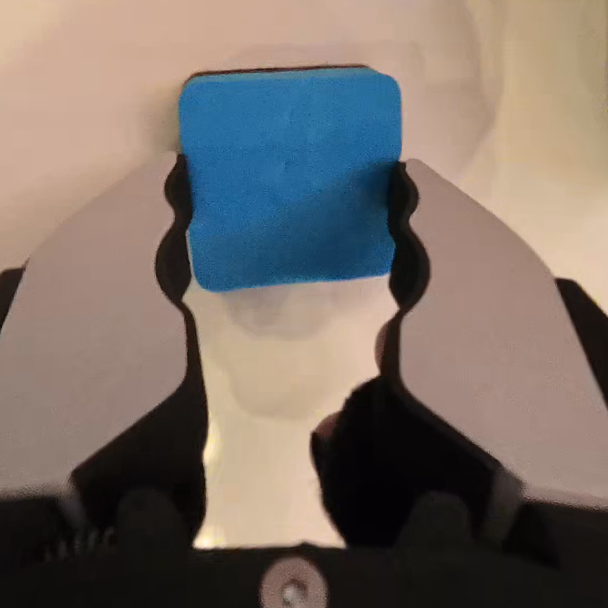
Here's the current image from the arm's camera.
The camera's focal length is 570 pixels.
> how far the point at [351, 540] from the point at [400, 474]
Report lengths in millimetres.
About 140mm
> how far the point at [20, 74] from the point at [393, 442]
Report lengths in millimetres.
About 118mm
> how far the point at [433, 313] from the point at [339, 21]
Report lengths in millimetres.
About 86mm
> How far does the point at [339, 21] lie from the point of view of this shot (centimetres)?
About 13.2cm
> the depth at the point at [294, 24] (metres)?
About 0.131m
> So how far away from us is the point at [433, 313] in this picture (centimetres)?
About 8.7cm
